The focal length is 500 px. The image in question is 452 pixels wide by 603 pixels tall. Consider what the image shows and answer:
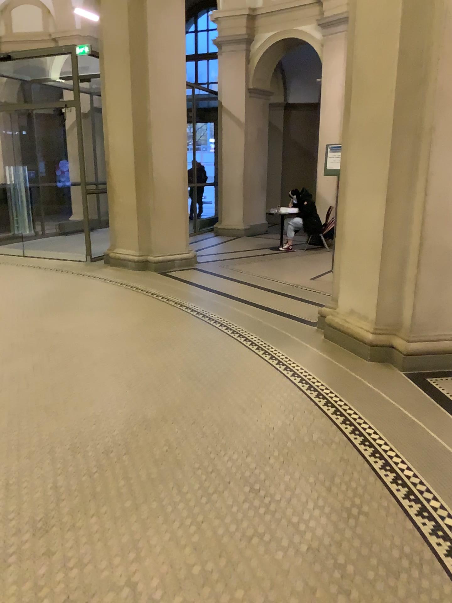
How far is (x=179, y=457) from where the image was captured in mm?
2693

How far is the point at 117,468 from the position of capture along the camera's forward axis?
2.58 meters

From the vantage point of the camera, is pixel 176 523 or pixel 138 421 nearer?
pixel 176 523

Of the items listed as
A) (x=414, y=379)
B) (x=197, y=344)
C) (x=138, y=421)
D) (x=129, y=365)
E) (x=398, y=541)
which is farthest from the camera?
(x=197, y=344)

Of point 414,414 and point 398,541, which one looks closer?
point 398,541

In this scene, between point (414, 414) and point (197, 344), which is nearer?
point (414, 414)

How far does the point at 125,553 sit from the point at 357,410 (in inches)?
69.3

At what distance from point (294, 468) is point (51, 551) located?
121cm

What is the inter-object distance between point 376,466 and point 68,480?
1.57 metres

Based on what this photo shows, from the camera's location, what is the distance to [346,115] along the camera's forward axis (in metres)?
4.32

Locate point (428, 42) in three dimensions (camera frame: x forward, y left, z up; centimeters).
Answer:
(342, -139, 173)

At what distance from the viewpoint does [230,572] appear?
1919 mm

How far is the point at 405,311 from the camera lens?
3873 millimetres

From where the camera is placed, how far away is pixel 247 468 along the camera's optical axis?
258cm

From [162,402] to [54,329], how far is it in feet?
6.06

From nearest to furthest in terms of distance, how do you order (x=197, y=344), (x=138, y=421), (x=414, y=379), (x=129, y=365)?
1. (x=138, y=421)
2. (x=414, y=379)
3. (x=129, y=365)
4. (x=197, y=344)

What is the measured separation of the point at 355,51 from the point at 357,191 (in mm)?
1086

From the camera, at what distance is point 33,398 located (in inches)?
132

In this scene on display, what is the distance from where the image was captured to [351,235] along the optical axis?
14.2 ft

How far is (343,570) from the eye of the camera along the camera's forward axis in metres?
1.93

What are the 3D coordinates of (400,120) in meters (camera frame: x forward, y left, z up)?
(3.64, -1.28, 1.27)

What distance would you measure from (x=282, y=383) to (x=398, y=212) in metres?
1.57

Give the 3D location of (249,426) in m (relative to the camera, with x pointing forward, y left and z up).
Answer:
(3.02, -0.15, -0.80)
